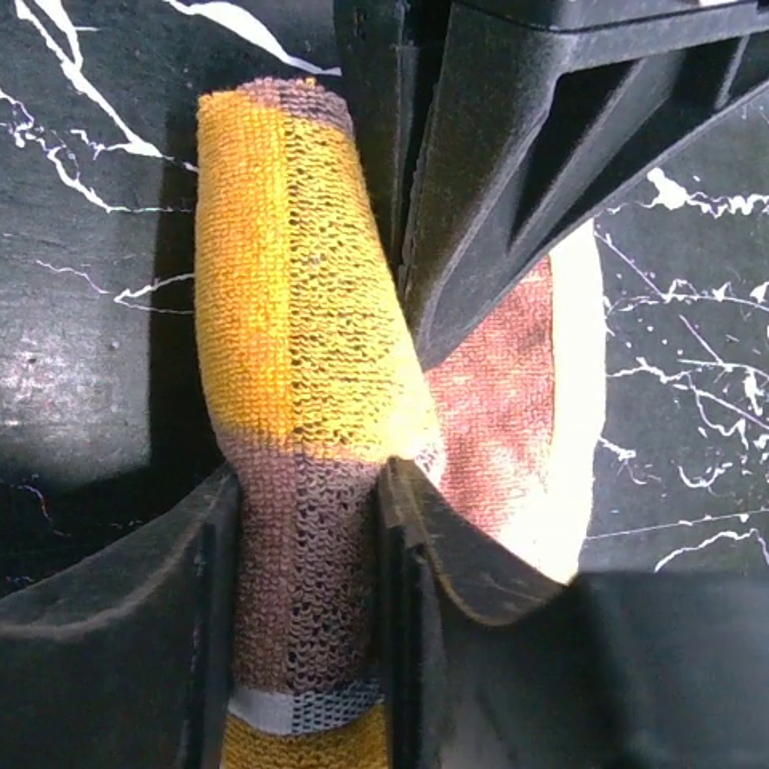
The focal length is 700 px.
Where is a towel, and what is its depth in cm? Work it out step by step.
Position in the image: (310, 369)
Edges: (216, 430), (435, 416)
Size in pixels = √((435 − 216)² + (430 − 416)²) = 219 px
Actual size ≈ 4.3 cm
Distance = focal length × actual size / size in pixels = 700 × 4.3 / 219 = 13.7 cm
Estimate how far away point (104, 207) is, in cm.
14.1
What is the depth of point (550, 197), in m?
0.133
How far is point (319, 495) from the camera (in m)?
0.123
